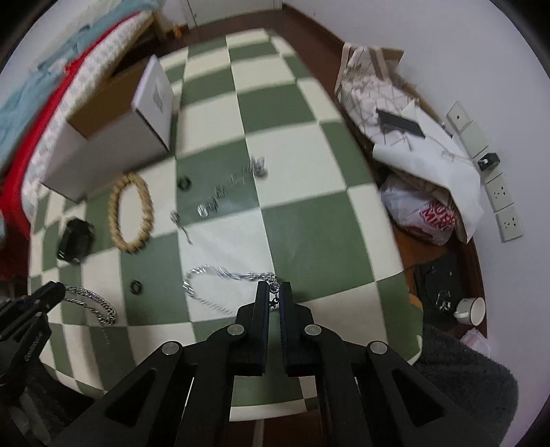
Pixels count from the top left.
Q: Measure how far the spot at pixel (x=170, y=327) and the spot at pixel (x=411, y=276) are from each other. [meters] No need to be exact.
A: 0.63
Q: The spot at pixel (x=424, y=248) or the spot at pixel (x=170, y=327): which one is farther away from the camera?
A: spot at pixel (x=424, y=248)
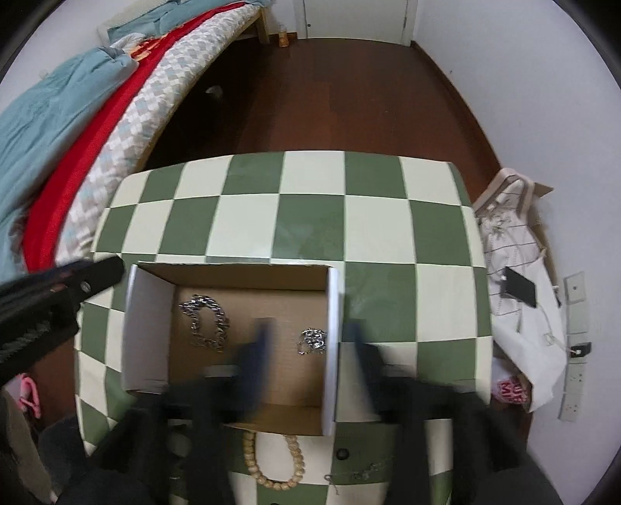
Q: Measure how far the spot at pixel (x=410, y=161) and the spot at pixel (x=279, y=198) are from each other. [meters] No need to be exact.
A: 0.18
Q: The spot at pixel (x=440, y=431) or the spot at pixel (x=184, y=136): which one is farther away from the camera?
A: spot at pixel (x=184, y=136)
